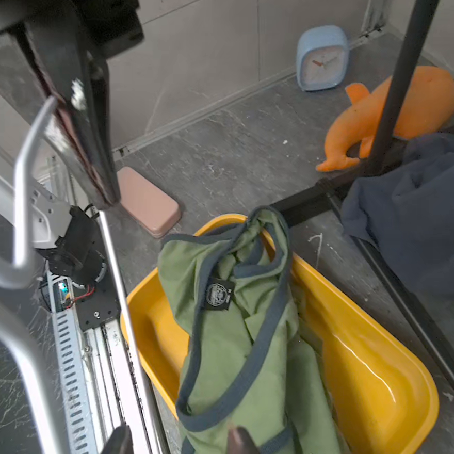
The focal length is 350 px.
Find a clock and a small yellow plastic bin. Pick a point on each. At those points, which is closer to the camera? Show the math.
Clock: at (324, 48), depth ≈ 64.1 cm
Small yellow plastic bin: at (379, 382), depth ≈ 44.1 cm
Compare the depths: 44.1 < 64.1
Closer to the camera: small yellow plastic bin
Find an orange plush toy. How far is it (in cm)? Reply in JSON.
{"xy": [427, 109], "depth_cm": 54.4}
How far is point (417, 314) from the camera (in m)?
0.463
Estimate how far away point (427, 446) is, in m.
0.409
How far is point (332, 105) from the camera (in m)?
0.681
